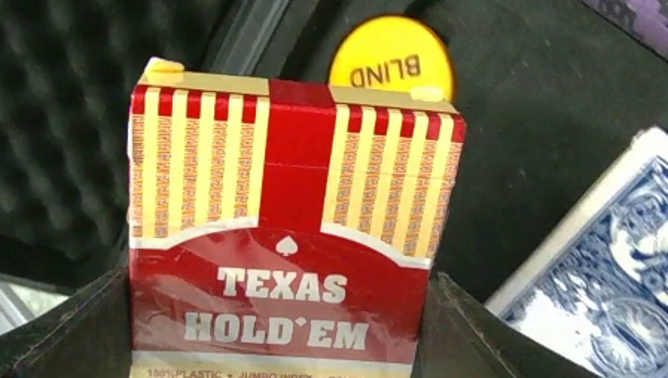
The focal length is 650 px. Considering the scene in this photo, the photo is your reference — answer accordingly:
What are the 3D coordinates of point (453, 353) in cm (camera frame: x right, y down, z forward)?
(2.0, 2.8, 11.2)

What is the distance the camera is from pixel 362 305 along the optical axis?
5.52 inches

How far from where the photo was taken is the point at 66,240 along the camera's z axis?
302 mm

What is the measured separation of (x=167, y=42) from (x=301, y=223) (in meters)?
0.150

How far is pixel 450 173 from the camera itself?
0.430ft

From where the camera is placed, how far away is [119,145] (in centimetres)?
27.9

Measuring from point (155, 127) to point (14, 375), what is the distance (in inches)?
2.10

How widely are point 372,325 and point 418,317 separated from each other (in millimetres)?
10

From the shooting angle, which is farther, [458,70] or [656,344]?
[458,70]

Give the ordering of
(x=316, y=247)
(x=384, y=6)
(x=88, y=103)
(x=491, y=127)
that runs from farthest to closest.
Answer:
(x=88, y=103) → (x=384, y=6) → (x=491, y=127) → (x=316, y=247)

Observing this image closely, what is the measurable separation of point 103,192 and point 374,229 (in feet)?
0.641

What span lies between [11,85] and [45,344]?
0.195 metres

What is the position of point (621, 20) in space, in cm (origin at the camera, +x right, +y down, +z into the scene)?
(6.9, -4.1, 16.0)

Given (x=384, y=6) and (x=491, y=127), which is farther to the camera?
(x=384, y=6)

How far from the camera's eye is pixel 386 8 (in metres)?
0.221

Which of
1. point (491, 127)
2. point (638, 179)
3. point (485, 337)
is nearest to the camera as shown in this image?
point (485, 337)

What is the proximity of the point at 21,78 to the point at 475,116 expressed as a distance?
18.1cm

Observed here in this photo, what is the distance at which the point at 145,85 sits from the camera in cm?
12.1

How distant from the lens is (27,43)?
0.810 ft

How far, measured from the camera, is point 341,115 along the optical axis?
124mm

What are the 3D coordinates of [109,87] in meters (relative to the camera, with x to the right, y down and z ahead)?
(-0.093, -0.042, 0.263)

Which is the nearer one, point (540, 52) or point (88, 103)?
point (540, 52)

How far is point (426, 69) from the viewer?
21.4 centimetres
